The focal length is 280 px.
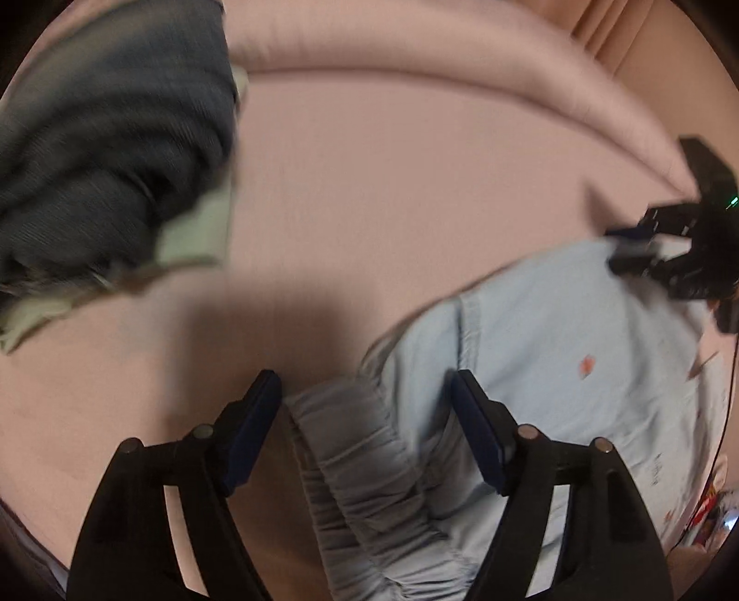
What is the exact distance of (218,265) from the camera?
128 mm

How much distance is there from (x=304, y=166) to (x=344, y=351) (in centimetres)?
11.4

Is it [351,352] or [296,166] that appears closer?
[351,352]

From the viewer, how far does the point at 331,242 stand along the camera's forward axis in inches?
5.60

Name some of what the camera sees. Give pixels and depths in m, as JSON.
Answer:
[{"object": "pink bed", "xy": [393, 185], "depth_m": 0.163}, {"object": "gathered elastic waistband", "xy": [351, 444], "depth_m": 0.099}]

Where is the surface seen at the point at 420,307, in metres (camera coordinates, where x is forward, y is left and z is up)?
(0.138, -0.024, -0.004)

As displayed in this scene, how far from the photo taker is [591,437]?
12.1 centimetres

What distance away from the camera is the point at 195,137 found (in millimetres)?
87

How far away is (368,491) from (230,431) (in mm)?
58

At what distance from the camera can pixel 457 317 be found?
0.409 ft

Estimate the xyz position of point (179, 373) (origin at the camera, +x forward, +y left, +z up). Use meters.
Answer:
(0.107, 0.088, -0.034)

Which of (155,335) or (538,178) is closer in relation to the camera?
(155,335)

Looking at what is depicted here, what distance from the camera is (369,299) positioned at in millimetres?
135

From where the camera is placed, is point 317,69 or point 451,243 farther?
point 317,69

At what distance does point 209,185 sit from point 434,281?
0.13m

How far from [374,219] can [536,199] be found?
0.14m

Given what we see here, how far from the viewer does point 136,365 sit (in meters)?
0.10

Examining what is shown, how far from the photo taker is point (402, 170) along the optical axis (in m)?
0.17
